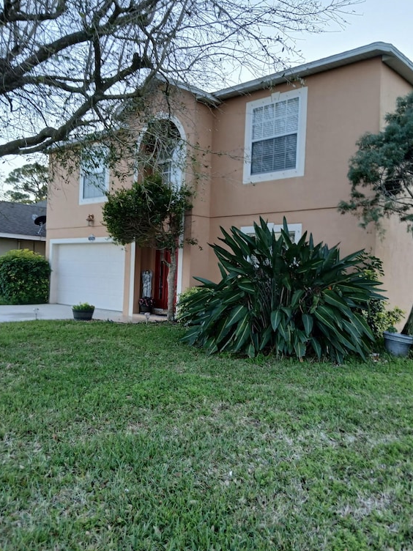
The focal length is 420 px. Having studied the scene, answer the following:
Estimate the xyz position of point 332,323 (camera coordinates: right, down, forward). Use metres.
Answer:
(1.99, 0.76, 6.65)

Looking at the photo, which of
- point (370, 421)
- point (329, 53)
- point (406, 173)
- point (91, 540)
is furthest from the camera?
point (329, 53)

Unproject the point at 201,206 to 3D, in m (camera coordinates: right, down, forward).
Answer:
(-0.15, -1.87, 11.31)

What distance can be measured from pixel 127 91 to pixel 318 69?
15.3ft

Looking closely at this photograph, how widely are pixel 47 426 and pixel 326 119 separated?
8.46 m

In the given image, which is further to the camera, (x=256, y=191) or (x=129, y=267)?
(x=129, y=267)

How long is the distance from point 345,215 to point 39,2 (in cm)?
676

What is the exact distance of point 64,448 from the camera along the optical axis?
11.3 feet

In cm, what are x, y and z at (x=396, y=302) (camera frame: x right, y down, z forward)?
(430, 60, 949)

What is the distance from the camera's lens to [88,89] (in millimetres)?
6659

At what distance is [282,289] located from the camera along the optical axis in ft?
23.8

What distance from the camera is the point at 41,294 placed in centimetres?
1571

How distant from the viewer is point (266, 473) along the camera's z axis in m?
3.17

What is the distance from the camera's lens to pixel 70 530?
246 centimetres

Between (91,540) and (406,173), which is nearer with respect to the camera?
(91,540)

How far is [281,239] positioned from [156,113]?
11.6 ft

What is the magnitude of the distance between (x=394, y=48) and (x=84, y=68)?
6151mm

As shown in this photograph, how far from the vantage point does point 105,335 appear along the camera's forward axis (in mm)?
8883

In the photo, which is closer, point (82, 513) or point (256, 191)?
point (82, 513)

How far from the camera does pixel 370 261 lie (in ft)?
28.1

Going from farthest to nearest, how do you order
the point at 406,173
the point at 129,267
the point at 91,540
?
1. the point at 129,267
2. the point at 406,173
3. the point at 91,540

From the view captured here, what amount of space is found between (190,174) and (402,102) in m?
5.27

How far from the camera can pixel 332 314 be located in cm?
668
